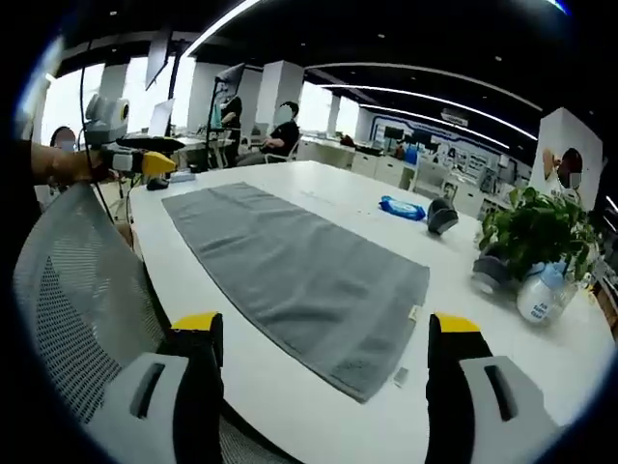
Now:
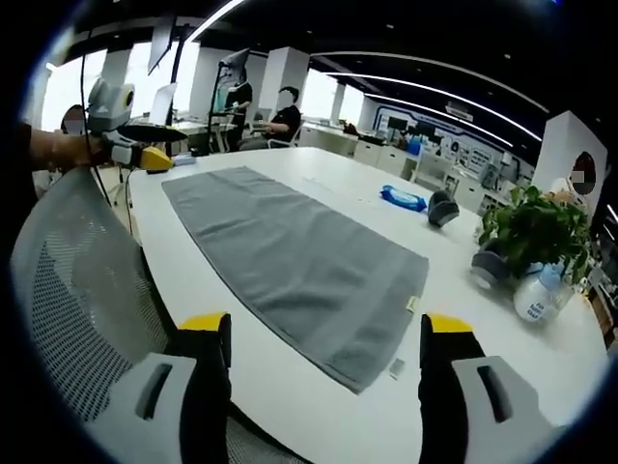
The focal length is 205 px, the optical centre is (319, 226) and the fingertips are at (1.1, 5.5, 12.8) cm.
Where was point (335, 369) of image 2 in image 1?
[339, 380]
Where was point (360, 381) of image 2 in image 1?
[363, 391]
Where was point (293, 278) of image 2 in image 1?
[295, 292]
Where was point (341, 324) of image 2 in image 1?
[344, 335]
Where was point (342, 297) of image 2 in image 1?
[345, 308]
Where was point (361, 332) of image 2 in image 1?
[364, 342]
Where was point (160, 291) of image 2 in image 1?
[162, 304]
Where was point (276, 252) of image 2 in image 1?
[278, 267]
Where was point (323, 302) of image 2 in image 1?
[326, 314]
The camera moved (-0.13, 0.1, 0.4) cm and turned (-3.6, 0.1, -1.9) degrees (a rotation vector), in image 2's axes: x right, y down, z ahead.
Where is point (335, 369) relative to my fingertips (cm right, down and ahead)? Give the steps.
In image 1: (339, 380)
Lens distortion: too large to triangulate
Depth by eye ≈ 19.1 cm
Right of the camera ≈ 1.8 cm
Down from the camera ≈ 16.3 cm
From the fingertips = (right, down, depth) - fingertips = (1.8, 16.3, 19.1) - (1.1, 5.5, 12.8) = (0.7, 10.8, 6.3) cm
Between the fingers? no
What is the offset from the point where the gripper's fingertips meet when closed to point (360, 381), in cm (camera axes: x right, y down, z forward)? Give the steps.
In image 1: (363, 391)
Lens distortion: too large to triangulate
Depth by eye ≈ 18.0 cm
Right of the camera ≈ 4.6 cm
Down from the camera ≈ 17.6 cm
From the fingertips = (right, down, depth) - fingertips = (4.6, 17.6, 18.0) - (1.1, 5.5, 12.8) = (3.5, 12.1, 5.2) cm
Between the fingers? no
